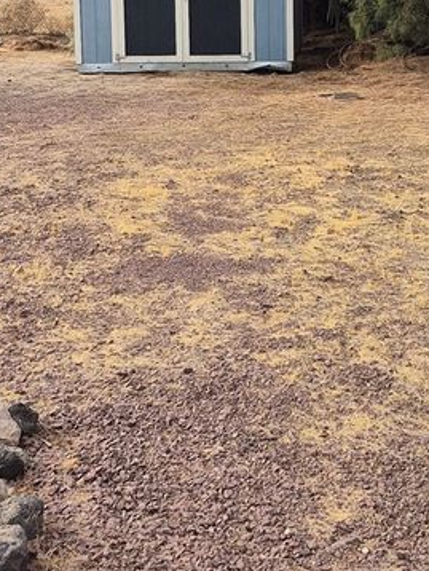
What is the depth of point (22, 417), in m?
3.160
